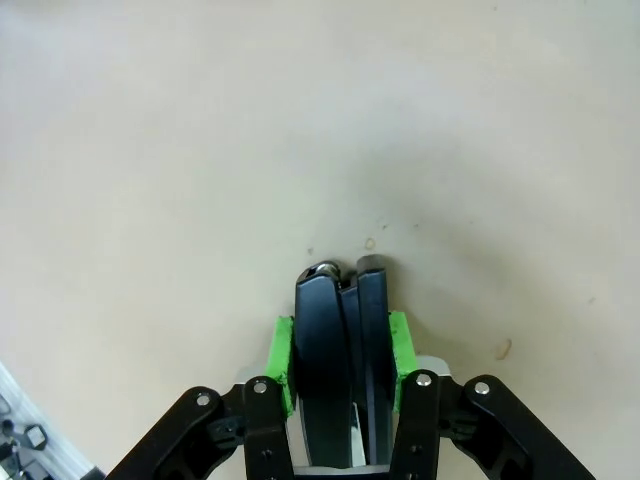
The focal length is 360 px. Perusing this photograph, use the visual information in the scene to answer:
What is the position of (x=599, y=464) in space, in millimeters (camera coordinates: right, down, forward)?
(162, 126, 137)

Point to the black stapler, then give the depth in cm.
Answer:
[340, 301], 13.2 cm

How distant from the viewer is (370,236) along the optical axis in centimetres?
15.2

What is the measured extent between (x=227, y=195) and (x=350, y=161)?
0.059 metres

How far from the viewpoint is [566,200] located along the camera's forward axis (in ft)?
0.423

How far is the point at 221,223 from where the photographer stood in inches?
6.60

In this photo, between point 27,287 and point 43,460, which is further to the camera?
point 43,460

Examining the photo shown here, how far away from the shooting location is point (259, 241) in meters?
0.164

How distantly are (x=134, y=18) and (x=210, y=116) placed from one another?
0.300 ft

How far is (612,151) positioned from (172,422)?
194mm

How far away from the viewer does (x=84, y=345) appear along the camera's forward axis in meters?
0.208

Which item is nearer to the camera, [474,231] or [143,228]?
[474,231]

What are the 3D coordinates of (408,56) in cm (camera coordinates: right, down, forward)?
(3.7, -8.1, 13.6)

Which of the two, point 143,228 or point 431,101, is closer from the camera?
point 431,101

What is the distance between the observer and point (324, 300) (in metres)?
0.131

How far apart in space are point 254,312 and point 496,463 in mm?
124

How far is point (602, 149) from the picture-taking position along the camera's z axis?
121 mm

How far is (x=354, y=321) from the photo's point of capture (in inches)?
5.21
